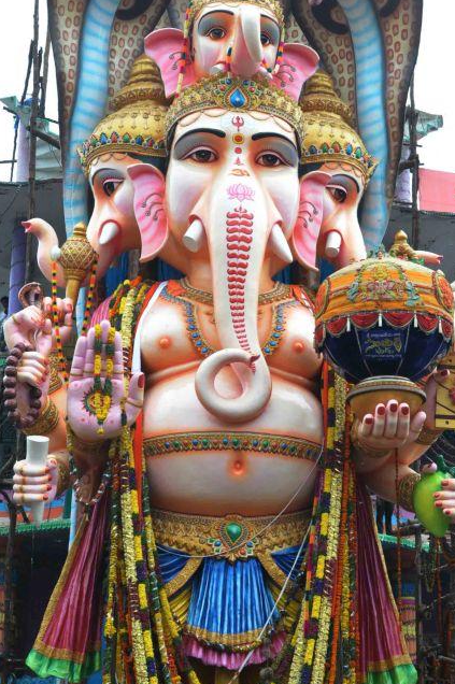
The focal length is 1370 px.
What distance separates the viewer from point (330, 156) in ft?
34.5

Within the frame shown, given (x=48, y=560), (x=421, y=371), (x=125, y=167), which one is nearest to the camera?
(x=421, y=371)

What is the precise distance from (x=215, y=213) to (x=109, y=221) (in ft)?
3.80

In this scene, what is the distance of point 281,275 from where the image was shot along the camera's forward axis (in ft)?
35.0

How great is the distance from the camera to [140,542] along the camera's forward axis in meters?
9.13

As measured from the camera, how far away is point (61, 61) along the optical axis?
1122 centimetres

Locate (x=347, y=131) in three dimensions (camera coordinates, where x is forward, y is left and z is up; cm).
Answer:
(1073, -94, 163)

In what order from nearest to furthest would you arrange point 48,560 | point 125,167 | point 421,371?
point 421,371, point 125,167, point 48,560

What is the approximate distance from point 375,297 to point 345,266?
4.76 ft

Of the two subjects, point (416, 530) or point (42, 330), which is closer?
point (42, 330)

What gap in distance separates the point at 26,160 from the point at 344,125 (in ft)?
21.7

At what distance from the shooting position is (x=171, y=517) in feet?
31.2

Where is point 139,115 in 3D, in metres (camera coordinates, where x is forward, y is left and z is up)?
(10.60, 0.67, 1.73)

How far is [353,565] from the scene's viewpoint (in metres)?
9.44

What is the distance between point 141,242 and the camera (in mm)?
10344

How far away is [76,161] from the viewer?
11.0 m

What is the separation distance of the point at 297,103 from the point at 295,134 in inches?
19.5

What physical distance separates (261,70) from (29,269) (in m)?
5.51

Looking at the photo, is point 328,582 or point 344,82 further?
point 344,82

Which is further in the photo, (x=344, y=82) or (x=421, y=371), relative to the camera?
(x=344, y=82)

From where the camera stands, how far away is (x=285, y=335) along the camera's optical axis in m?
9.64

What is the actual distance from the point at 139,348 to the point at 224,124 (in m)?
1.71

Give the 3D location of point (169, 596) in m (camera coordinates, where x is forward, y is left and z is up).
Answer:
(9.17, 0.39, -1.71)
